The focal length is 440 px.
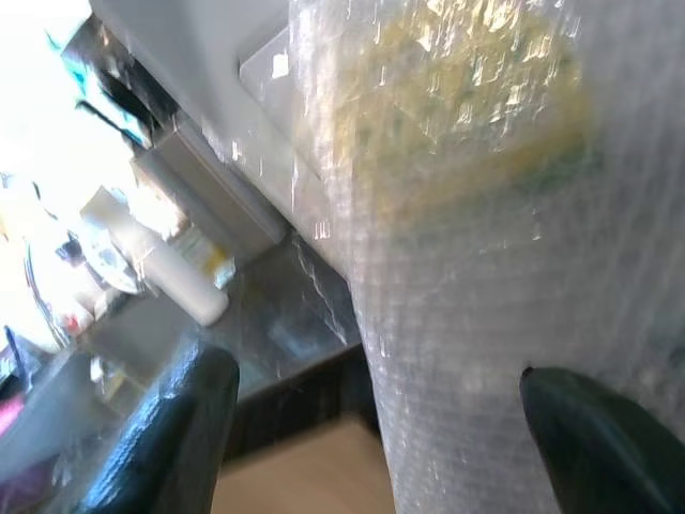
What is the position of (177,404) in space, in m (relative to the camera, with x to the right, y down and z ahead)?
(-0.026, 0.023, 0.067)

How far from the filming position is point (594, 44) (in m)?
0.095

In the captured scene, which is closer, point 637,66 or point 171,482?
point 171,482

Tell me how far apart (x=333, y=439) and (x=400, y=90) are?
0.381m

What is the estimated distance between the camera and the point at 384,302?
13.6 cm

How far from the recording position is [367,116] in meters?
0.110

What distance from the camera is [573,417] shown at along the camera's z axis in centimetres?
7.8

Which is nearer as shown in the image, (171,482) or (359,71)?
(171,482)

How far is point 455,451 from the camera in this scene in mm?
158

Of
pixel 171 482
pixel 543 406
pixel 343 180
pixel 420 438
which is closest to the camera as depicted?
pixel 171 482

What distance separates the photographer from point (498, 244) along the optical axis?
0.116 m

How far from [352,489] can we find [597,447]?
17.89 inches

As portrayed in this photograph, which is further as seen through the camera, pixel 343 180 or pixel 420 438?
pixel 420 438

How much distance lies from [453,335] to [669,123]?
7.6 centimetres

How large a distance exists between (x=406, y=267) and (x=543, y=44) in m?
0.065

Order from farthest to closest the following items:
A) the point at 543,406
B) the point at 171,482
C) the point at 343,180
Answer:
the point at 343,180 → the point at 543,406 → the point at 171,482

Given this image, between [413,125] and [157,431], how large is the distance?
0.284 feet

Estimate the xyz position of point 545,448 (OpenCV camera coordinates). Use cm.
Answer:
(4.1, 4.0, 8.9)

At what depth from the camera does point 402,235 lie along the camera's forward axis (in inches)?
4.85

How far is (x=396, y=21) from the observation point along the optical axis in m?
0.100

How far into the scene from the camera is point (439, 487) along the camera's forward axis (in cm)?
17.3

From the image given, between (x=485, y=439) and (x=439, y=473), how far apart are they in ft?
0.115

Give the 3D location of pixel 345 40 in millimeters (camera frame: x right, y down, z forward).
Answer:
(0, -52, 104)
